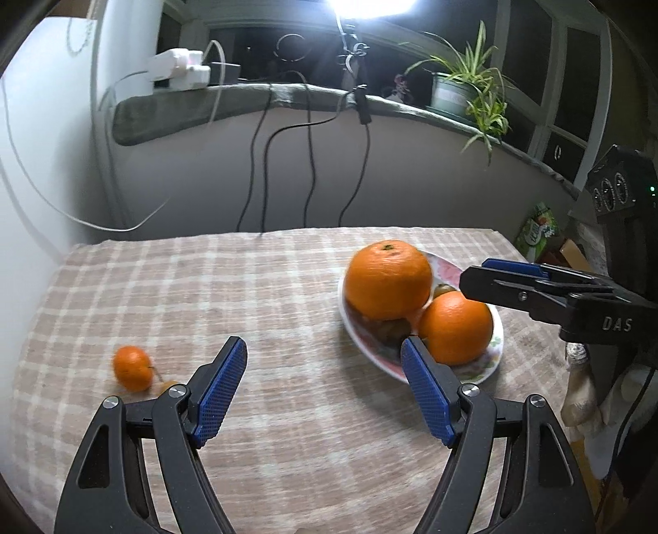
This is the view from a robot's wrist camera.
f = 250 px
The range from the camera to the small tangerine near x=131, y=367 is 14.0 cm.
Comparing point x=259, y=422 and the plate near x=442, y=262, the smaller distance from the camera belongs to point x=259, y=422.
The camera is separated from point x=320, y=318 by 24.3 cm.
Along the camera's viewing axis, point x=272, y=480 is 12.5 cm out.
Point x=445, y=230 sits 42.5 cm from the camera.
